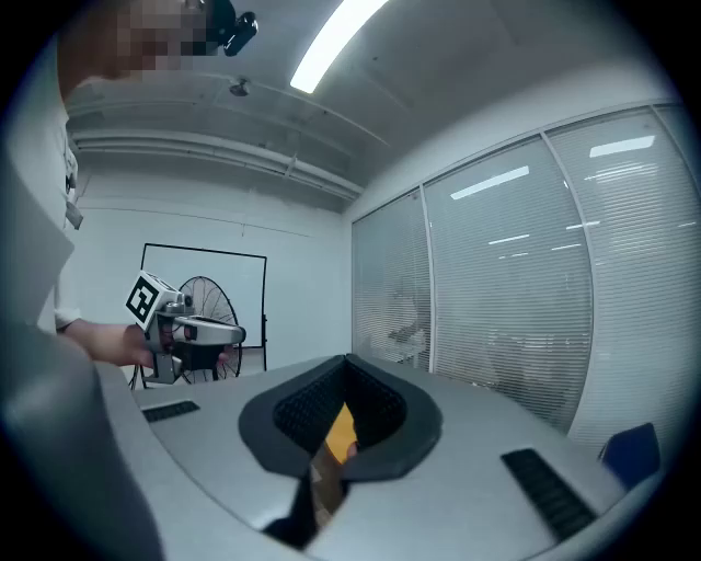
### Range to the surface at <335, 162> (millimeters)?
2243 mm.

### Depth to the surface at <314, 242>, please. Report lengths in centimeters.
216 cm.

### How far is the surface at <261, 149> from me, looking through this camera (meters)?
1.31 m.

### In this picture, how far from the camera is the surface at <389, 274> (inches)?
66 in.

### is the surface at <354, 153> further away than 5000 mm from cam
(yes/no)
No.

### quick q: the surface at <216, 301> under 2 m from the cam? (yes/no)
Yes.

